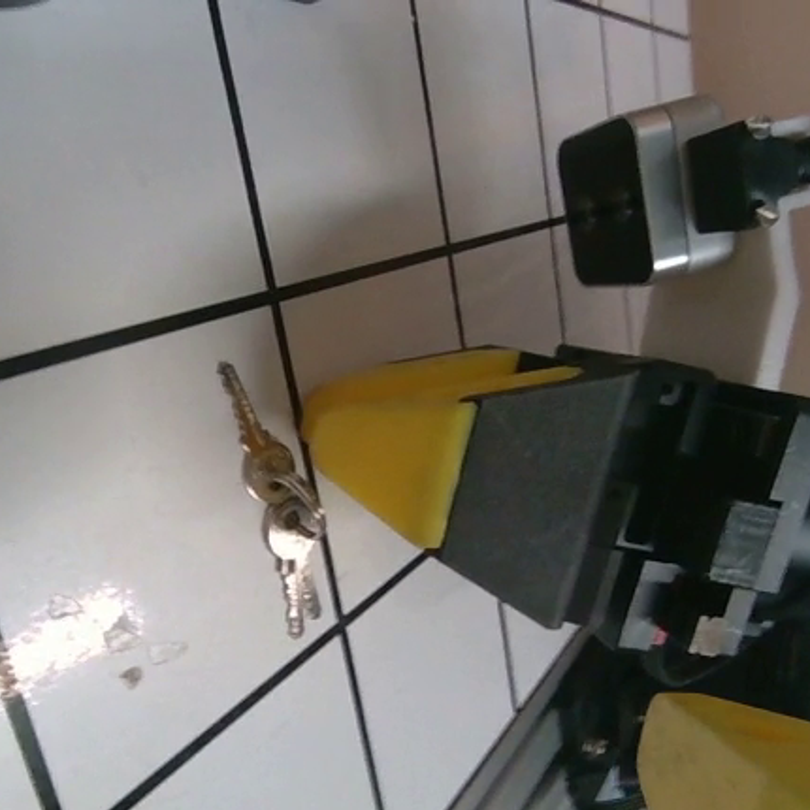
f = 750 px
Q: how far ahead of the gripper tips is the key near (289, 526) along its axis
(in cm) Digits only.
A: 10.5
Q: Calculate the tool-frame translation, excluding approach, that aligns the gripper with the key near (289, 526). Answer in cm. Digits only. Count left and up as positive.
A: 0.5, -3.5
